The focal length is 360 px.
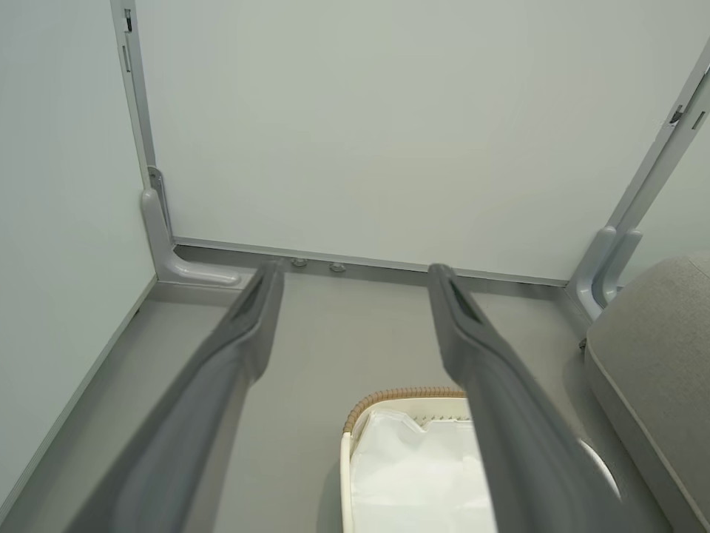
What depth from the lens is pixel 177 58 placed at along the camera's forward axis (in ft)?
2.02

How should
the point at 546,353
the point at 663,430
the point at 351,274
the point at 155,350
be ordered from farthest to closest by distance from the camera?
the point at 351,274
the point at 546,353
the point at 155,350
the point at 663,430

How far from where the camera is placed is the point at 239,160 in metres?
0.72

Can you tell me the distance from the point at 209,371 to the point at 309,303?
76.9 centimetres

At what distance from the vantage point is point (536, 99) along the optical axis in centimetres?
67.0

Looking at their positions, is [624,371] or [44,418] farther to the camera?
[624,371]

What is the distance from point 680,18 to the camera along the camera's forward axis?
59.6 centimetres

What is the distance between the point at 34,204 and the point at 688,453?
0.87 meters

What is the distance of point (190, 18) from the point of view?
58.5cm

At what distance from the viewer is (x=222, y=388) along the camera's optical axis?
7.2cm

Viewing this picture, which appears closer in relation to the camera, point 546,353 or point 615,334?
point 615,334

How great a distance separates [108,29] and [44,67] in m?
0.15

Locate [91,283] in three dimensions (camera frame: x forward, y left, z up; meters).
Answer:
(0.500, 0.378, -0.023)

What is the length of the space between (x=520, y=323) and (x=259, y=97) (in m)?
0.76

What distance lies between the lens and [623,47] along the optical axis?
2.040ft

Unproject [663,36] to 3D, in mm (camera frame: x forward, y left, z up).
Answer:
(612, -533, 398)

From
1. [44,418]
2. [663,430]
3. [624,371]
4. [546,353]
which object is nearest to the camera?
[44,418]

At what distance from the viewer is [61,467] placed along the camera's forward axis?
47.6cm

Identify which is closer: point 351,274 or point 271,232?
point 271,232

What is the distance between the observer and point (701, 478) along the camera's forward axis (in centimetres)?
44.0

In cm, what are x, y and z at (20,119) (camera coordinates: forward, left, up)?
(34.5, 33.8, 14.9)

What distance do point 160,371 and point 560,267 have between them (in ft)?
3.00

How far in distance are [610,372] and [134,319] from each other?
0.91 meters
